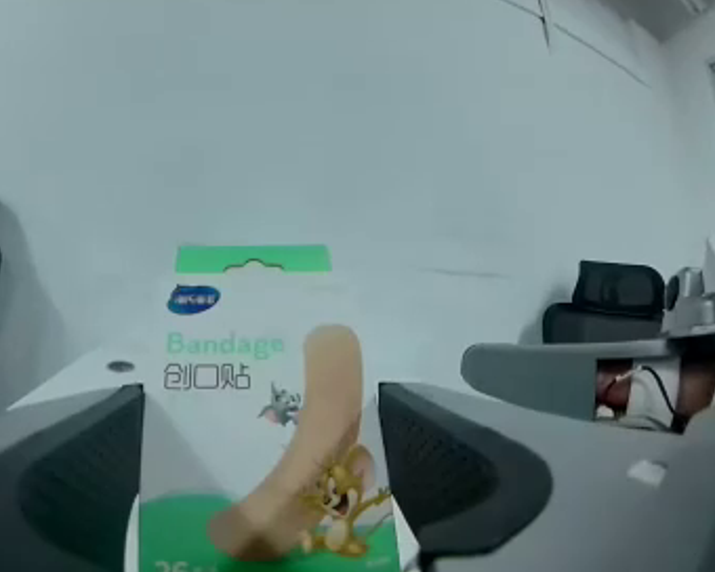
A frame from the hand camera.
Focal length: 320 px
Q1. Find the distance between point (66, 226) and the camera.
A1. 60.2 cm or so.

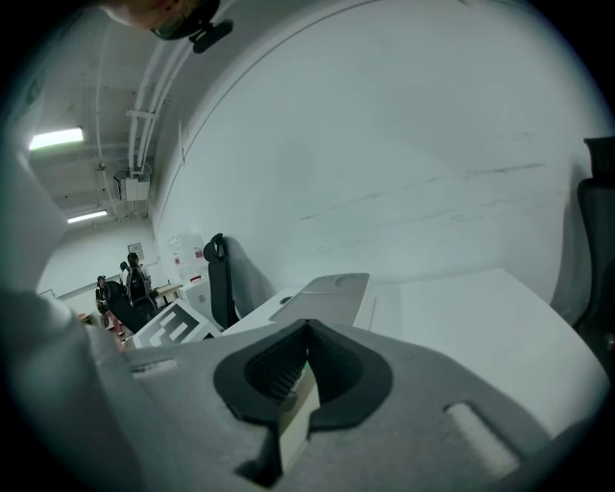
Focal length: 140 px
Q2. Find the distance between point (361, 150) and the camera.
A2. 42.9 cm or so.

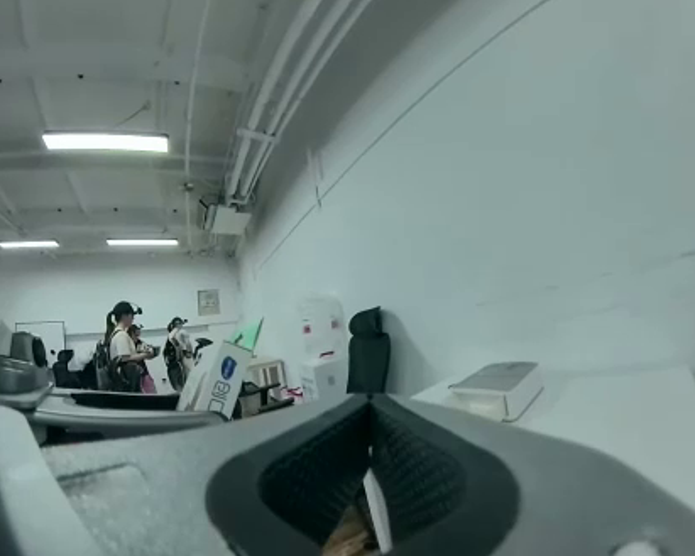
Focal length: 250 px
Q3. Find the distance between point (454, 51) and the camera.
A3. 93.3 cm or so.

